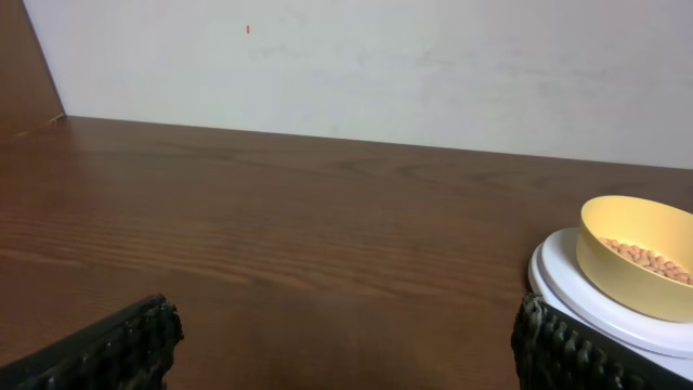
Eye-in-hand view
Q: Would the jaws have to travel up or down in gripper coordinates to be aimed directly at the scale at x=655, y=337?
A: down
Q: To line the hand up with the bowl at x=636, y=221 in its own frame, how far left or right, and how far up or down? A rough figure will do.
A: right: 27 cm, then down: 9 cm
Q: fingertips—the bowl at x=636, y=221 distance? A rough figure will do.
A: 35 cm
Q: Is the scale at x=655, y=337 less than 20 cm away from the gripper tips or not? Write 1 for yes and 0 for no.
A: 0
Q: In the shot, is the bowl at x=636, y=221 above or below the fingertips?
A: above
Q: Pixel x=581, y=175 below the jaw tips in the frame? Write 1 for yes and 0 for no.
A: 0
